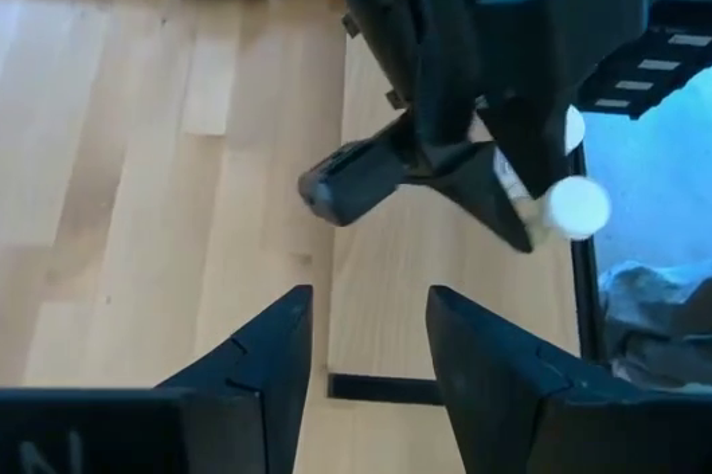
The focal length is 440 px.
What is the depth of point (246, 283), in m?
0.393
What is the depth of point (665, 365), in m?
0.943
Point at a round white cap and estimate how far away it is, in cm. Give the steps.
Pixel: (576, 199)
Edge pixels: (546, 208), (610, 208)
Size in pixels = 610 - 546 = 64 px
Physical size ≈ 2.8 cm
Depth = focal length · physical size / size in pixels = 440 · 2.8 / 64 = 19.2 cm
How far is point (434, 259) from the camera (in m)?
0.360
